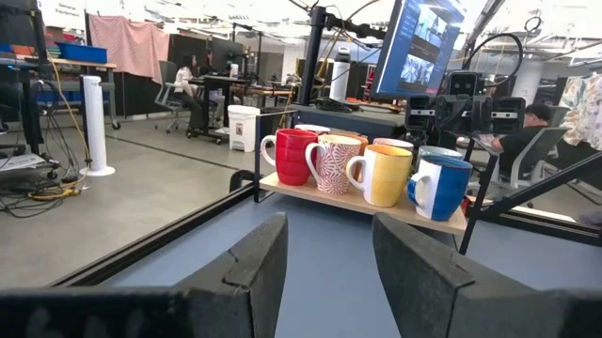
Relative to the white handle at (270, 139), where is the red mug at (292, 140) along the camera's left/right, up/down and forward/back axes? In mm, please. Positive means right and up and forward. 47, -7, -46
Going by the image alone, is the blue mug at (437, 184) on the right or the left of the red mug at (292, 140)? right
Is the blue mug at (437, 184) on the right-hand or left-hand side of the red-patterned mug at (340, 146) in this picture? right
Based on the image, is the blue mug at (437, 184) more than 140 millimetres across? No.
